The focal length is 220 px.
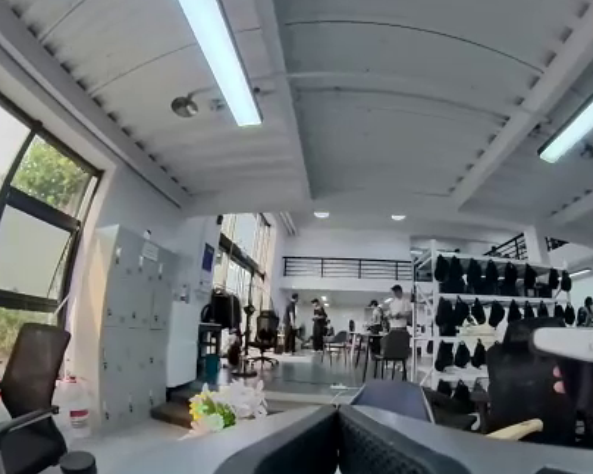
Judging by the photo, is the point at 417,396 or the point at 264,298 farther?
the point at 264,298

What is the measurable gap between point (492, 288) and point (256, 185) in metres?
3.157

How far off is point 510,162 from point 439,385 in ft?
8.222

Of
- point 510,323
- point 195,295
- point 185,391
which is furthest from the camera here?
point 195,295

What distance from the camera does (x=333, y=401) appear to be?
1.989m

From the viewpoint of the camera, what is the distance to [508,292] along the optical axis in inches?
67.40

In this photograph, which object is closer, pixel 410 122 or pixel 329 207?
pixel 410 122

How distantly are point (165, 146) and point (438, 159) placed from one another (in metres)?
3.002

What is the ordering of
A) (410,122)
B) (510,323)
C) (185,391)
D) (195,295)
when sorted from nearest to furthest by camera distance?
(510,323) → (410,122) → (185,391) → (195,295)

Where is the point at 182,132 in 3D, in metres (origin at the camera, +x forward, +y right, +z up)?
(2.291, -1.200, 1.132)

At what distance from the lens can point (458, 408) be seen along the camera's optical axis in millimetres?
939

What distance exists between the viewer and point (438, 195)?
2.685 m

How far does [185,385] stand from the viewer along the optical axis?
2.313 meters

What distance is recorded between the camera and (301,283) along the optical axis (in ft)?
16.183

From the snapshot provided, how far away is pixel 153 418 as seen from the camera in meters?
1.646

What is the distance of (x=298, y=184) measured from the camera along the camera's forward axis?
299.3 centimetres

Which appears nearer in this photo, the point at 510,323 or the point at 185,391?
the point at 510,323

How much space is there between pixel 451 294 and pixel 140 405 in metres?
3.315

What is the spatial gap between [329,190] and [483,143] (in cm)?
187.3

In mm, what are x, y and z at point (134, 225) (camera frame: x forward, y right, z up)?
(2522, -1960, 226)

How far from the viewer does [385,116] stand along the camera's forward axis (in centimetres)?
186.8

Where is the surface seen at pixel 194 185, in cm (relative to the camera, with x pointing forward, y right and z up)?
(318.6, -144.7, 76.4)

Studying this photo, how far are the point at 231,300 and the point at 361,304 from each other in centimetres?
281.1
